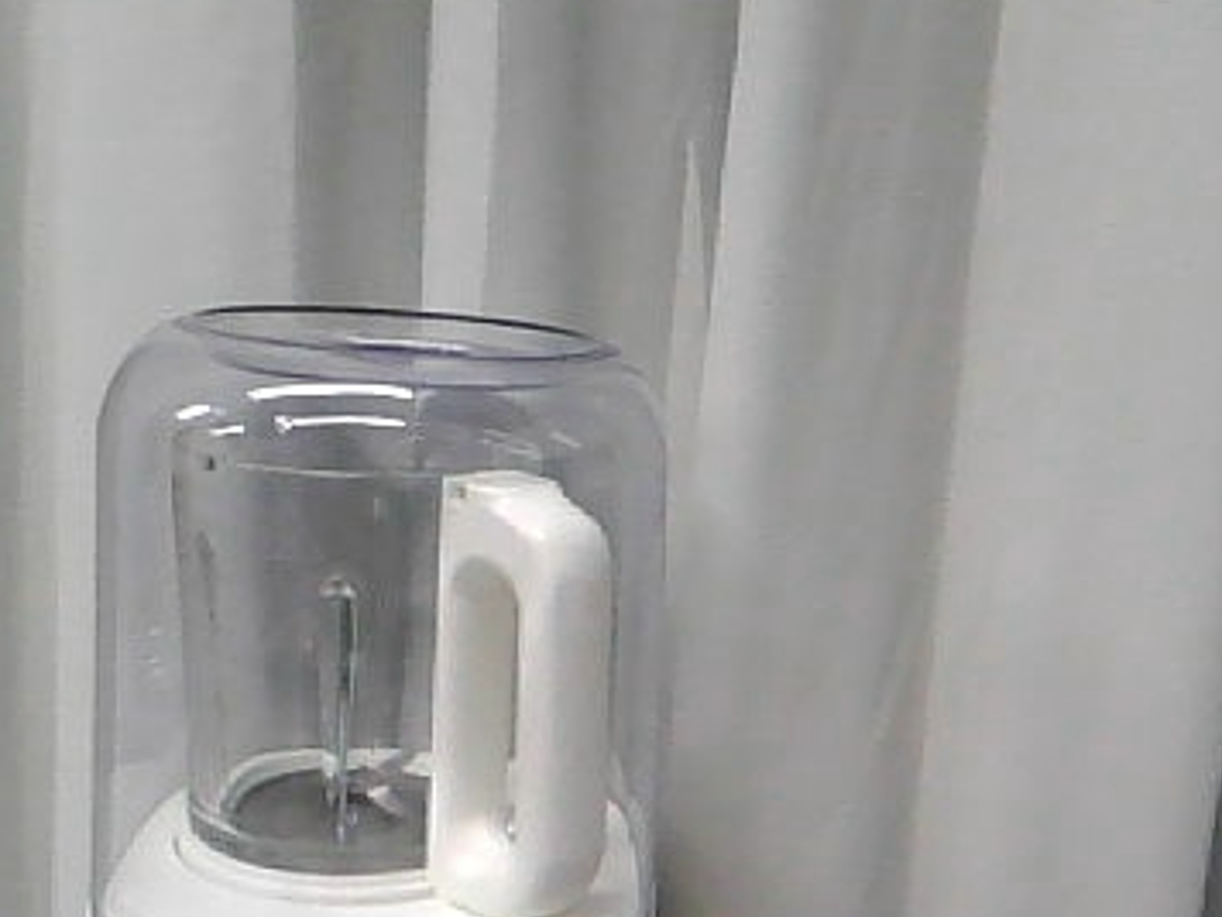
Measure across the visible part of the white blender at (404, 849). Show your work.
Physical size ≈ 19.9 cm
Edge pixels: (96, 843), (648, 854)
Size in pixels = √((648 − 96)² + (854 − 843)²) = 552 px
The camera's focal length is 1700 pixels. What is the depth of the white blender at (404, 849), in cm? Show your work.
Distance from the camera = focal length × physical size / size in pixels = 1700 × 19.9 / 552 = 61.3 cm
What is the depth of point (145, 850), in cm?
61.1
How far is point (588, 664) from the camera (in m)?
0.559
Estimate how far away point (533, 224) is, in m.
0.678
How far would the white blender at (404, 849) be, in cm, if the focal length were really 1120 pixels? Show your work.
Distance from the camera = focal length × physical size / size in pixels = 1120 × 19.9 / 552 = 40.4 cm
